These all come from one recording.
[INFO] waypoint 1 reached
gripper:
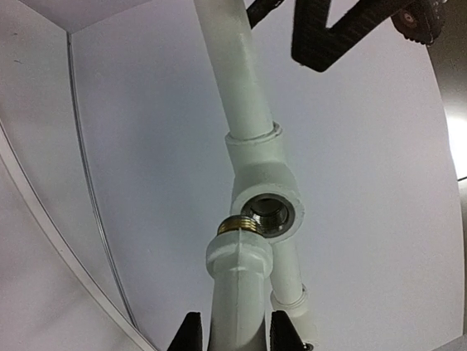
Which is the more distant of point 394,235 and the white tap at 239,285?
Point 394,235

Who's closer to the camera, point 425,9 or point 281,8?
Point 425,9

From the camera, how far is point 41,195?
About 44.3 cm

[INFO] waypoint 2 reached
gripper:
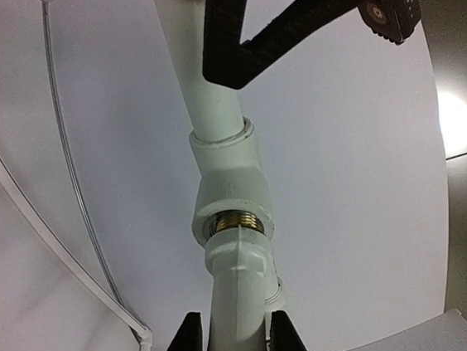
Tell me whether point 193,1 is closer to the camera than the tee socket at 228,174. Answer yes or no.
Yes

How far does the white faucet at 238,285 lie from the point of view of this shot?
About 9.3 cm

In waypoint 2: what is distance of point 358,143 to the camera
About 60.7 cm

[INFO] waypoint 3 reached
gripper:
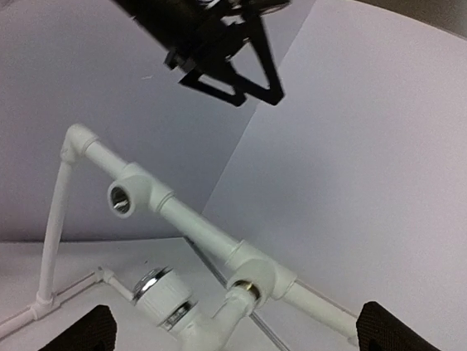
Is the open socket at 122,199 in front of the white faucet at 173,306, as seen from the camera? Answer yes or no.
No

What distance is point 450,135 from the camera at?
About 50.2 cm

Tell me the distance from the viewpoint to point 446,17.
About 51.8 cm

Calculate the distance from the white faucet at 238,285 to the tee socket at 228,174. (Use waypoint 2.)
About 5.9 cm

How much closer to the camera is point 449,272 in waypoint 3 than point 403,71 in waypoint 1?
12.8 cm

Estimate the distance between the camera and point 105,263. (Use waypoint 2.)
About 65.1 cm

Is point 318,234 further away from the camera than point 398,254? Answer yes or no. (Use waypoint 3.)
Yes

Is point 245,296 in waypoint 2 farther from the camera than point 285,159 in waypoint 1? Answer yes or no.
No

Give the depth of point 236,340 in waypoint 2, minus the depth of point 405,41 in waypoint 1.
-51.9 cm

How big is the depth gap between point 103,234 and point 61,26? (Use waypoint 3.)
About 32.9 cm

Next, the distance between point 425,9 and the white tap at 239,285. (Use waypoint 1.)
About 18.0 cm

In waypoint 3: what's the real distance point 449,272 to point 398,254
About 13.1 cm

